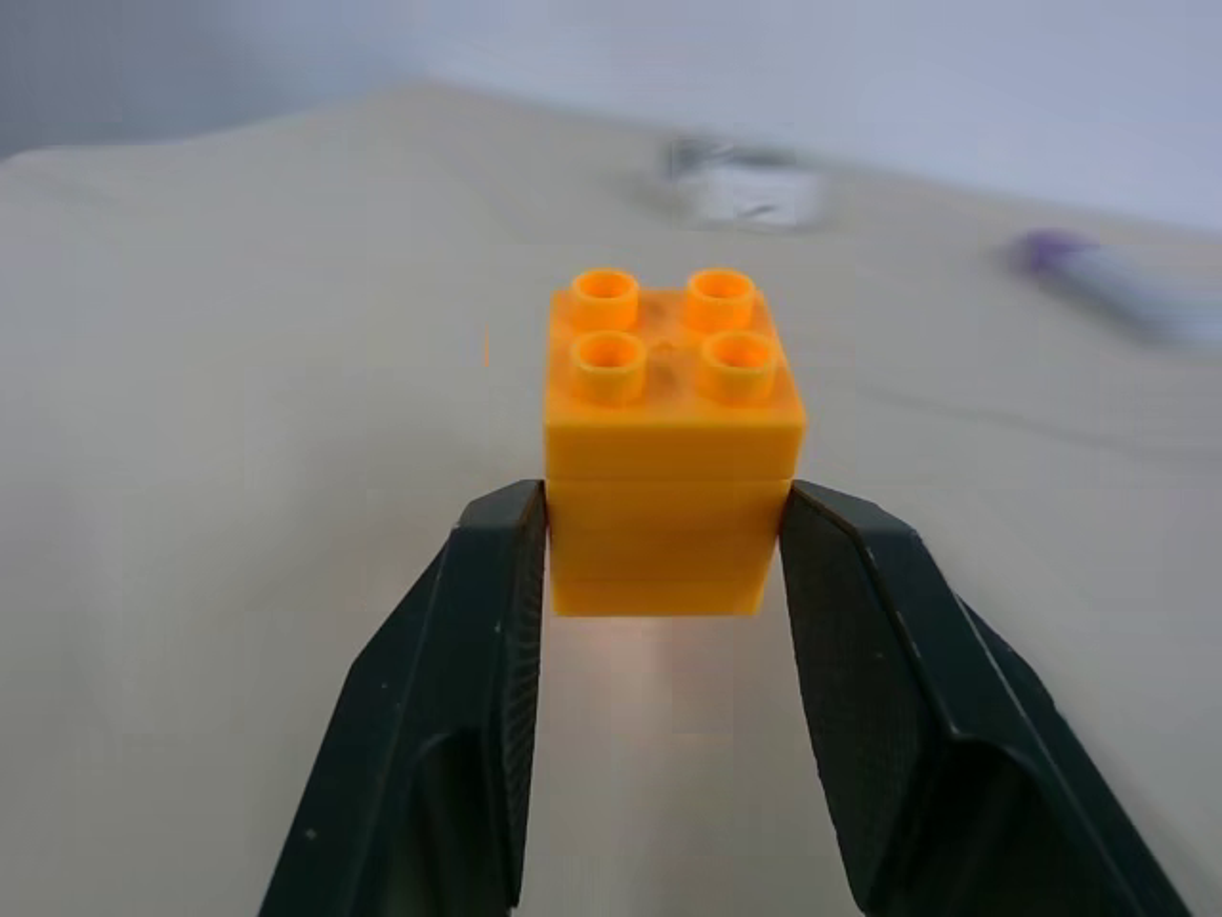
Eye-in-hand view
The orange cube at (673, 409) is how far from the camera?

9 cm

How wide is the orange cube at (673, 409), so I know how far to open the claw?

3 cm

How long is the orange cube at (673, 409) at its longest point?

5 cm

